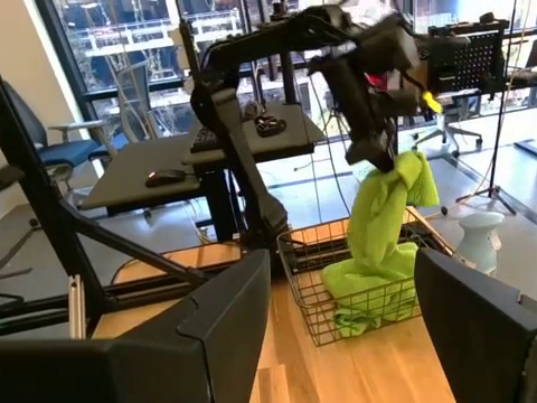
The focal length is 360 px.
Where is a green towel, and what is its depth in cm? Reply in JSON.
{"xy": [379, 264], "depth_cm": 63.9}
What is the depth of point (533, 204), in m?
2.539
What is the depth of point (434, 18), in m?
3.461
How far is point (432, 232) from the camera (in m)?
0.849
